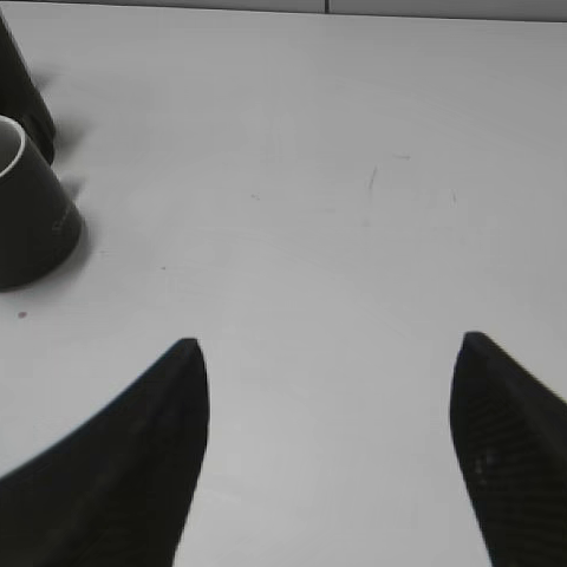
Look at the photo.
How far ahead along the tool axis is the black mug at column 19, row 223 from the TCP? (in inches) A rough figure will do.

10 in forward.

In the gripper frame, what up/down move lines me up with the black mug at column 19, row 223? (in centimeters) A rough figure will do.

The up/down offset of the black mug at column 19, row 223 from the tool axis, in the end effector's frame, is 6 cm down.

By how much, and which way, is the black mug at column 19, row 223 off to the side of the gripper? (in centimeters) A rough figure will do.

20 cm to the left to line up with the black mug at column 19, row 223.

